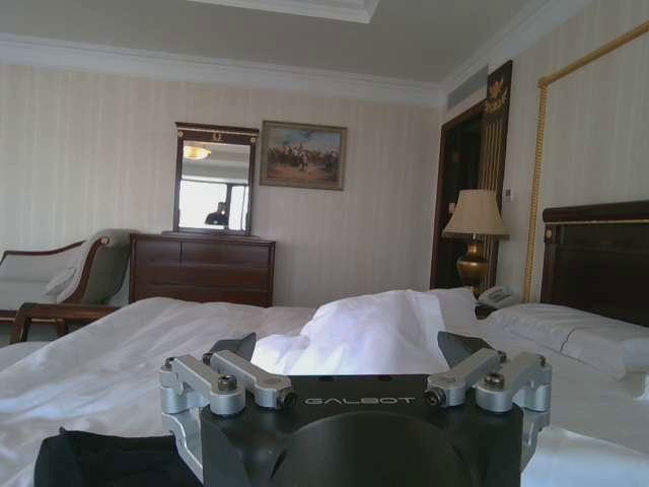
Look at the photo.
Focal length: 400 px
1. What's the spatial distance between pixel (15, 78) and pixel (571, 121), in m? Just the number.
4.08
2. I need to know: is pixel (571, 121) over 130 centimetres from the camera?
yes
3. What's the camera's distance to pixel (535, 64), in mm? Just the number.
2426
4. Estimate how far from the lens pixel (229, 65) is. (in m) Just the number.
3.50
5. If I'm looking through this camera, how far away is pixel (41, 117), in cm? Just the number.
331
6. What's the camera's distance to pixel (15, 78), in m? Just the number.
3.27
